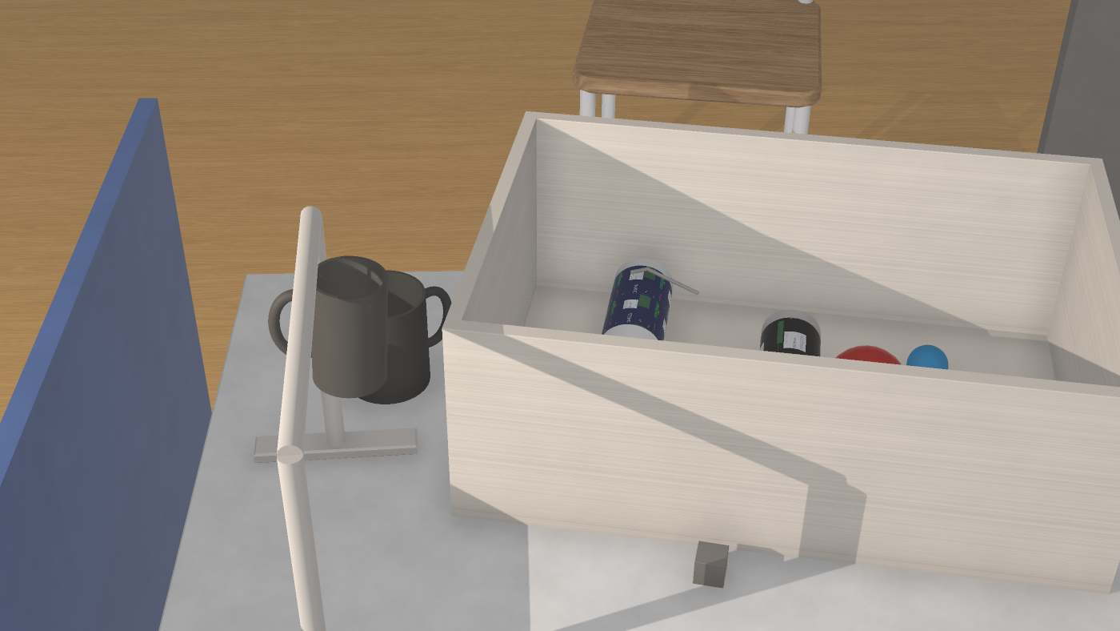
I want the depth gap: how far behind the point at 1014,421 is the hex key at 665,278? Report lengths in m. No need to be exact. -> By about 0.4 metres.
Compute the depth of the block at 710,564 in camera coordinates. Report lengths in m. No need to be exact. -> The block at 710,564 sits about 1.3 metres away.
In three-dimensional space, how far apart are the block at 710,564 and the hex key at 665,278? Report lengths in m. No need to be exact. -> That's roughly 0.4 metres.
At what distance from the camera does the mug at 345,327 appear? Report lengths in m. No need to be exact. -> The mug at 345,327 sits about 1.2 metres away.
How far off is the point at 338,540 from whoever took this picture? Report lengths in m. No need to be exact. -> 1.3 metres from the camera.
